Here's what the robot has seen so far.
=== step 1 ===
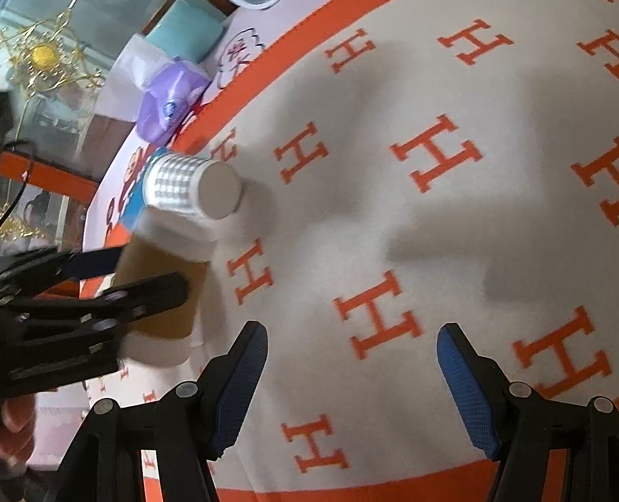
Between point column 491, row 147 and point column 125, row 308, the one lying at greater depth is point column 491, row 147.
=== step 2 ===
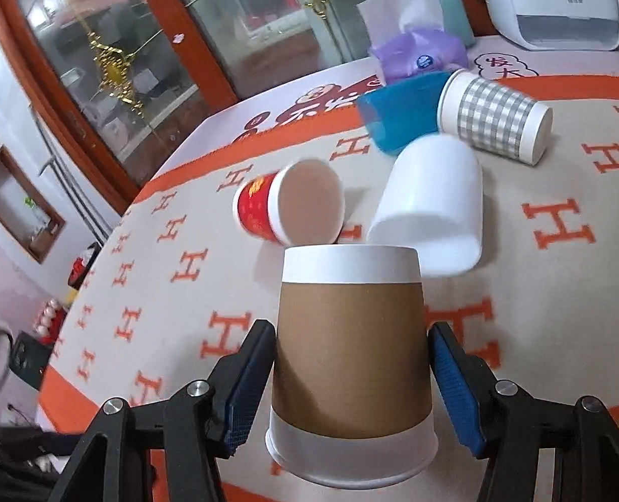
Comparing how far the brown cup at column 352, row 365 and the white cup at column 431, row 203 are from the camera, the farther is the white cup.
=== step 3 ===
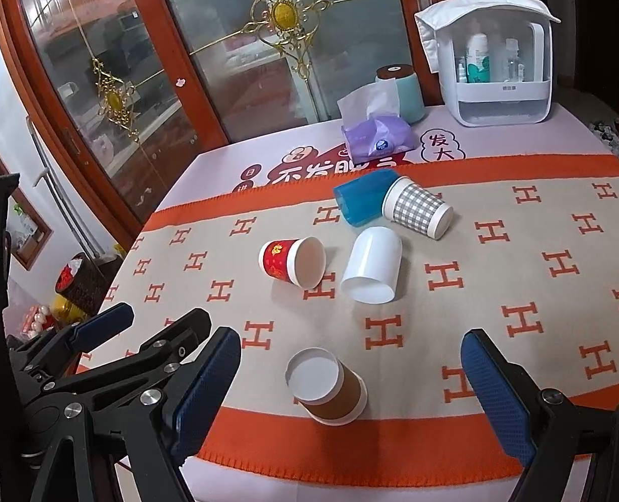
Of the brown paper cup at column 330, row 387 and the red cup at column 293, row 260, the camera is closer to the brown paper cup.
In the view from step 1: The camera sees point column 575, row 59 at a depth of 4.9in.
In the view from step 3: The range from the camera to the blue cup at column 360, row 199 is 18.7in.
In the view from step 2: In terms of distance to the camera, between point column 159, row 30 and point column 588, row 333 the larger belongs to point column 159, row 30.
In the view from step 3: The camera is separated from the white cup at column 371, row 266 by 14.6in.
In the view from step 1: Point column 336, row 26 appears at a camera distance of 10.8in.
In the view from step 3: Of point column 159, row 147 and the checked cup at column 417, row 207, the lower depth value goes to the checked cup at column 417, row 207.
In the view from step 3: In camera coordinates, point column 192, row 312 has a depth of 6.8in.
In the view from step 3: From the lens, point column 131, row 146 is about 46.3in away.
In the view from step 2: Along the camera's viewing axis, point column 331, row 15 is 22.6in out.
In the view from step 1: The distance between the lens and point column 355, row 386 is 7.4in.
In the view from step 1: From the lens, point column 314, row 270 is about 8.8in away.
